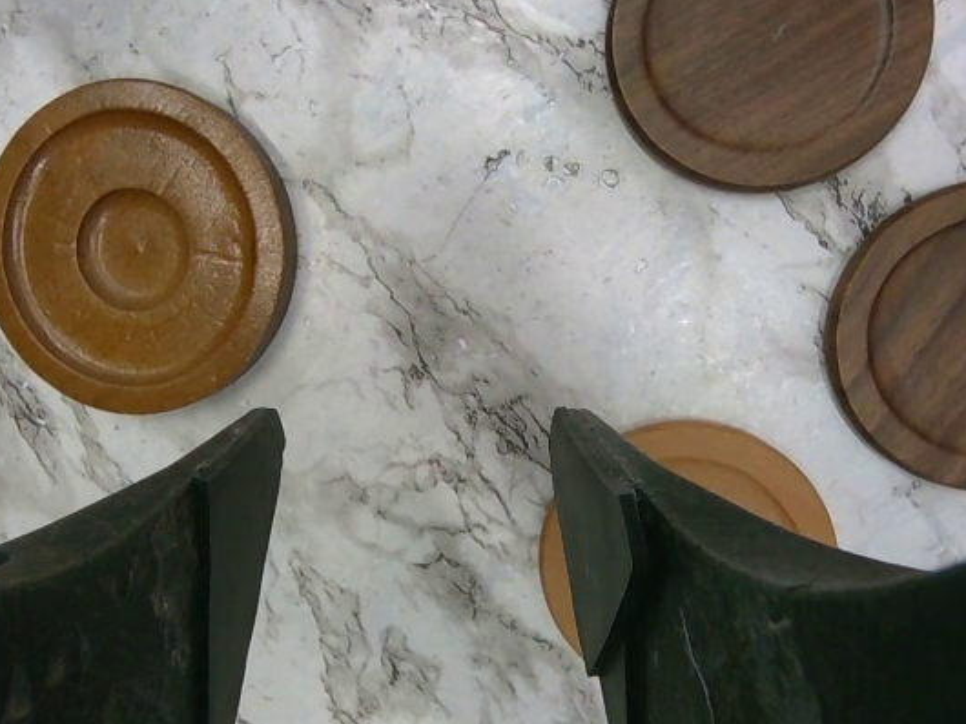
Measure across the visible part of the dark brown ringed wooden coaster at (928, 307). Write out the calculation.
True size: about 8.0 cm
Edge pixels: (926, 197), (926, 476)
Apparent size = 476 - 197 = 279 px
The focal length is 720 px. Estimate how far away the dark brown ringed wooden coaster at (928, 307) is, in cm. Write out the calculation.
Distance from the camera = focal length * true size / apparent size = 720 * 8.0 / 279 = 20.6 cm
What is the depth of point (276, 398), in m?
0.242
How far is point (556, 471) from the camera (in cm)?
14.4
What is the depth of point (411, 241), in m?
0.231
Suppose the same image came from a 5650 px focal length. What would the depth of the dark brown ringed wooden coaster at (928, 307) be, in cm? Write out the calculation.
Distance from the camera = focal length * true size / apparent size = 5650 * 8.0 / 279 = 162.0 cm
